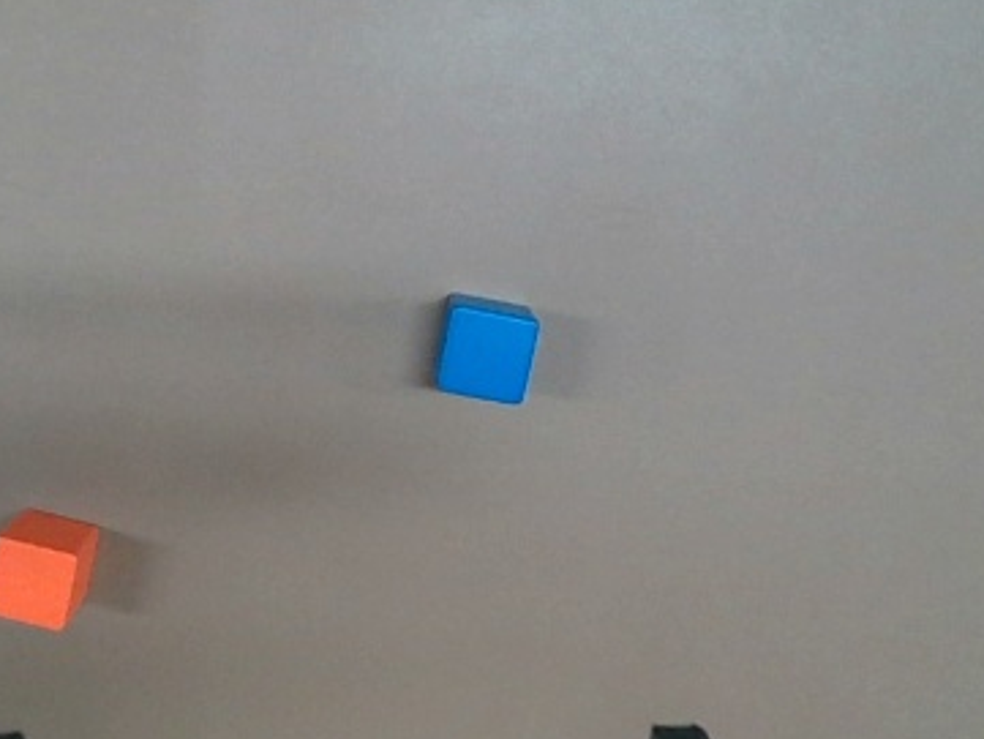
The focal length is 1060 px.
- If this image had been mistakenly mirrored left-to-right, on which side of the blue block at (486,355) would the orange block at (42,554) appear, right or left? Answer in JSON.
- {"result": "right"}
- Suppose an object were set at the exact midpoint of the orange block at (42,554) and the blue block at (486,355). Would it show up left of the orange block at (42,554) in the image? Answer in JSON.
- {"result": "no"}
